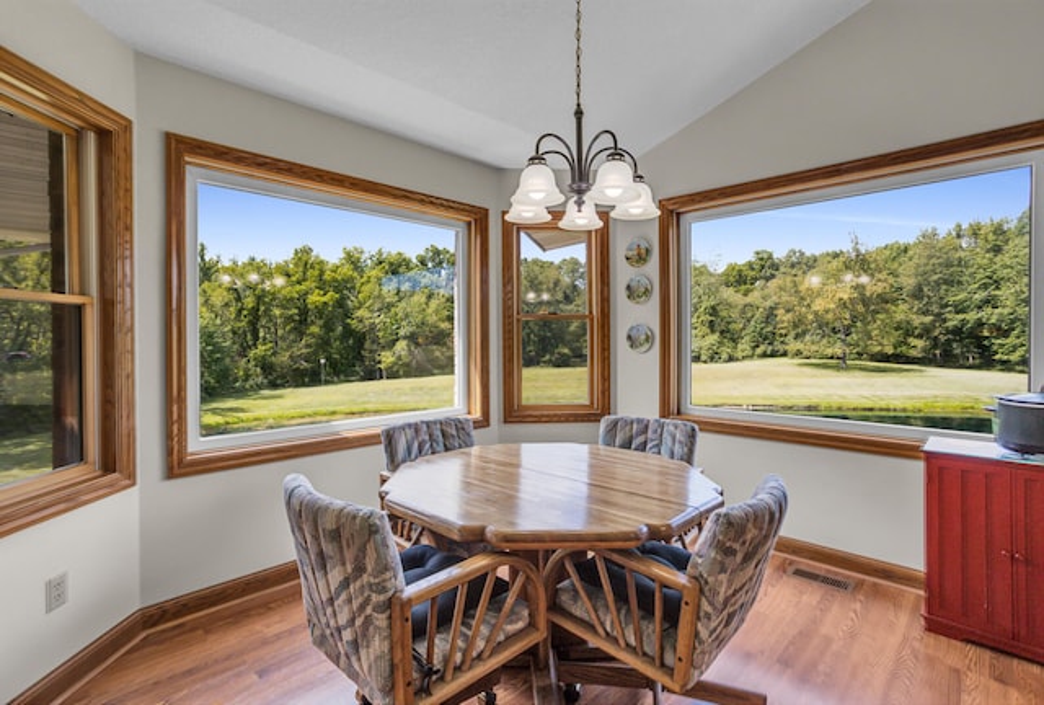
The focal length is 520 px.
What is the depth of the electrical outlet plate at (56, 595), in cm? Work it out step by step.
Edges: (55, 575), (55, 610)
Real span ≈ 12.7 cm
Apparent span = 610 − 575 = 35 px
Depth = focal length × real span ÷ apparent span = 520 × 12.7 ÷ 35 = 188.7 cm
